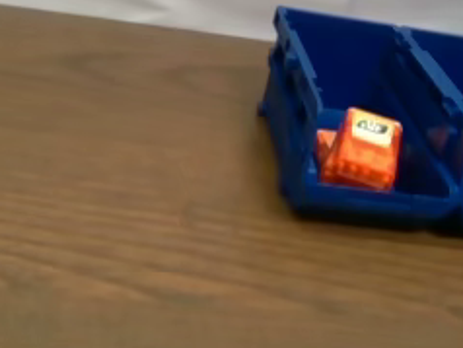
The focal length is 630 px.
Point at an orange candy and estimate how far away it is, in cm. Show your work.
Position in the image: (360, 164)
Opposite edges: (333, 144), (400, 155)
Size in pixels = √((400 - 333)² + (155 - 144)²) = 68 px
True size ≈ 4.2 cm
Distance from the camera = focal length · true size / size in pixels = 630 · 4.2 / 68 = 38.9 cm
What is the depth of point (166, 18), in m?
0.609
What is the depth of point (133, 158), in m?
0.425
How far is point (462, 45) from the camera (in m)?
0.493
